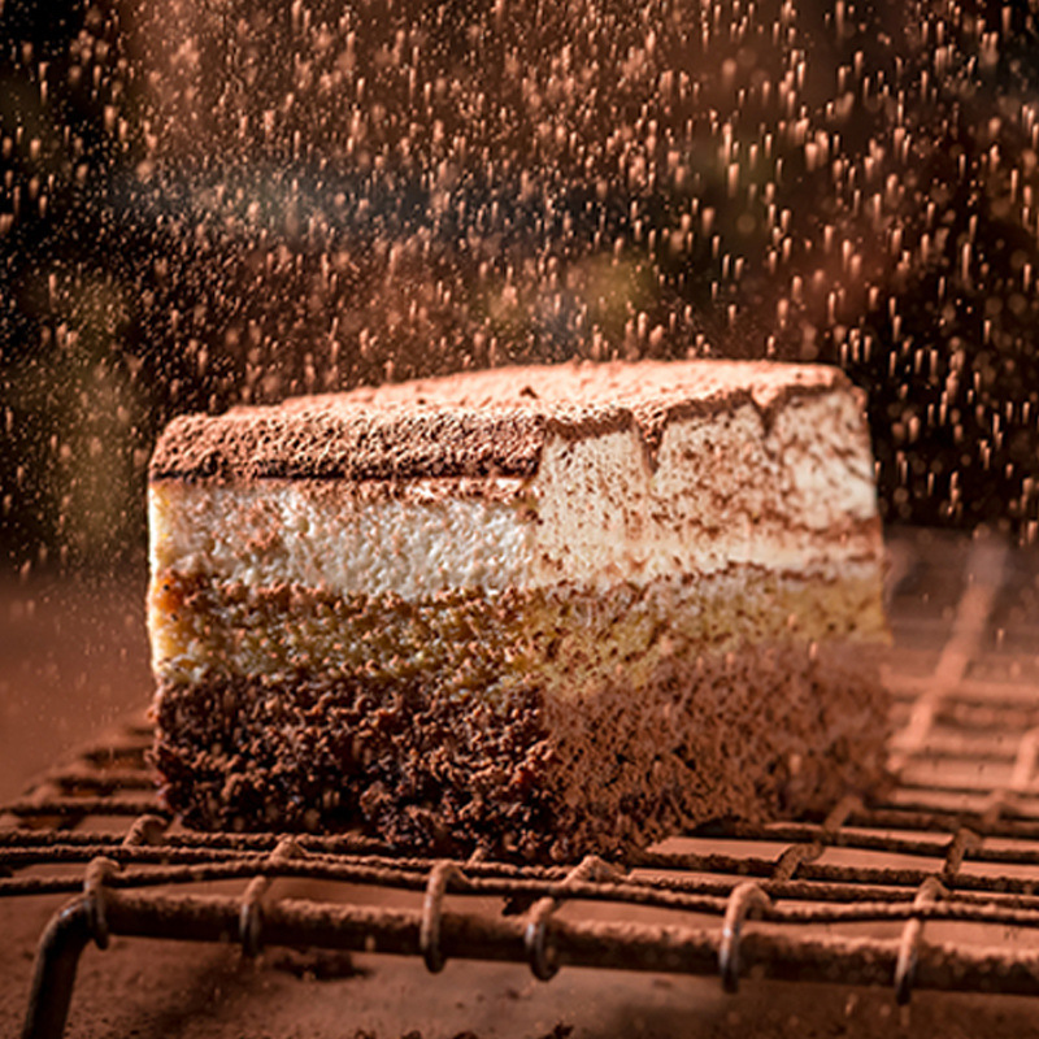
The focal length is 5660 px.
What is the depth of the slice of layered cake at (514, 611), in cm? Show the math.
Endpoints: (148, 611), (886, 611)
Real size ≈ 9.3 cm
Size in the image = 886 − 148 = 738 px
Depth = focal length × real size ÷ size in the image = 5660 × 9.3 ÷ 738 = 71.3 cm
